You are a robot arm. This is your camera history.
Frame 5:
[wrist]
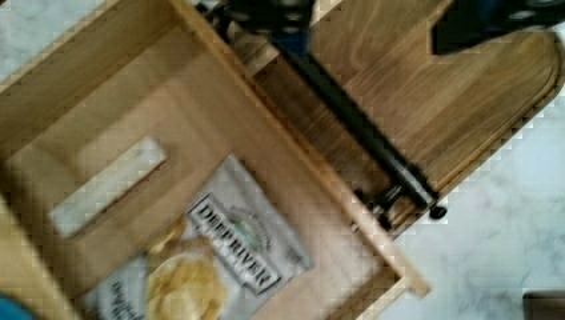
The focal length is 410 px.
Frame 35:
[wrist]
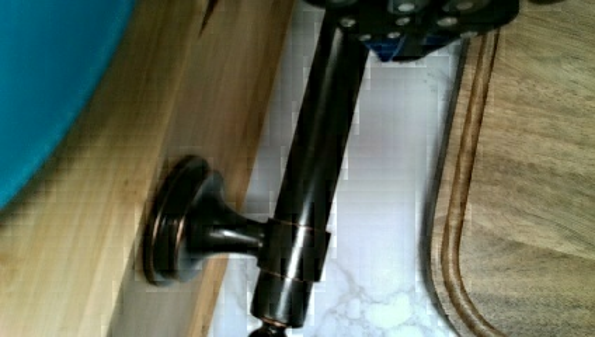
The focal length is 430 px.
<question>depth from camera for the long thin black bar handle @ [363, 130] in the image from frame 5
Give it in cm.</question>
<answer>Roughly 35.3 cm.</answer>
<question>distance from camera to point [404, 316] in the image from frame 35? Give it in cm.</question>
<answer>Depth: 23.5 cm.</answer>
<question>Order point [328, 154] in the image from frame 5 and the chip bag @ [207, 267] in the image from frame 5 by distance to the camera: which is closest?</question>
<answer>Going with the chip bag @ [207, 267] in the image from frame 5.</answer>
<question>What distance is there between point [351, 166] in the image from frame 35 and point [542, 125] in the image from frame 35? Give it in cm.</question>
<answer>About 10.4 cm.</answer>
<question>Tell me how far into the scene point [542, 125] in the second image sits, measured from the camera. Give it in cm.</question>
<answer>Estimated at 23.2 cm.</answer>
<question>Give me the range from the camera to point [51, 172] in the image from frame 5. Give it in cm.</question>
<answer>Point [51, 172] in the image from frame 5 sits about 42.2 cm away.</answer>
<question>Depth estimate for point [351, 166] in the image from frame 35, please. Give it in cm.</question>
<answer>Somewhere near 24.7 cm.</answer>
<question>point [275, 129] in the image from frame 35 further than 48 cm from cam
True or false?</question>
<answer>False.</answer>
